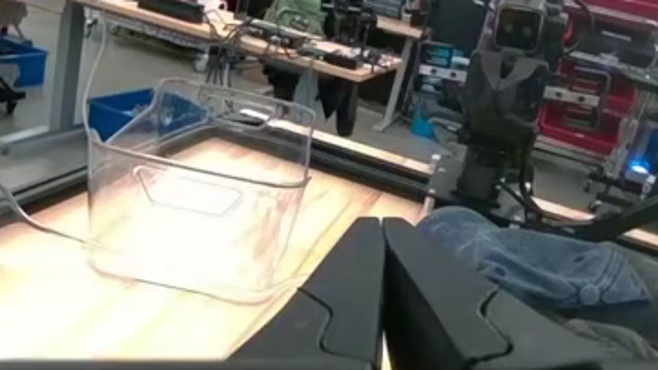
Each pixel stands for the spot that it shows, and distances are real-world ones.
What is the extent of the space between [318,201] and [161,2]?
1.976 meters

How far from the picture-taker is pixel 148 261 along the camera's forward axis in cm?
47.0

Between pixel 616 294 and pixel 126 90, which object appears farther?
pixel 126 90

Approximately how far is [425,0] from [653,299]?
425.9 centimetres

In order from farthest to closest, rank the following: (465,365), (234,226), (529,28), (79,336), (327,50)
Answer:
(327,50), (529,28), (234,226), (79,336), (465,365)

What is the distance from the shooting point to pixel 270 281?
1.646 feet

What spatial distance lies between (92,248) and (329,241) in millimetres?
234

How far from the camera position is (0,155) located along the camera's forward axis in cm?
268.9

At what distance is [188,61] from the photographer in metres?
4.479

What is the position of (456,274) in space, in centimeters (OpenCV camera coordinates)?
(1.7, 1.2, 8.0)

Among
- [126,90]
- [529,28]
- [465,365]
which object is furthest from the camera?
[126,90]

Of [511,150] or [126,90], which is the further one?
[126,90]

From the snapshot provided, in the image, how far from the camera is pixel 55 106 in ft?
9.722

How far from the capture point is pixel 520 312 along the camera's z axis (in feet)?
0.229

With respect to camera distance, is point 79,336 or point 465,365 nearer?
point 465,365

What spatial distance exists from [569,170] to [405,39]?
4.788 ft

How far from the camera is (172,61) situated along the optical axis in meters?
4.424

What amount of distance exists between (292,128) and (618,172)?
354.9cm

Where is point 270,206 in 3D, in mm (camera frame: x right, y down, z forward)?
(-44, 16, 449)

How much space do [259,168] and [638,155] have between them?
3.664 m

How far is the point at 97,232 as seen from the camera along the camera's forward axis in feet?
1.558

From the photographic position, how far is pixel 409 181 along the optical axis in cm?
80.9

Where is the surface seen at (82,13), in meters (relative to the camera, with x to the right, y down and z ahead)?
(-1.190, -0.829, 2.795)
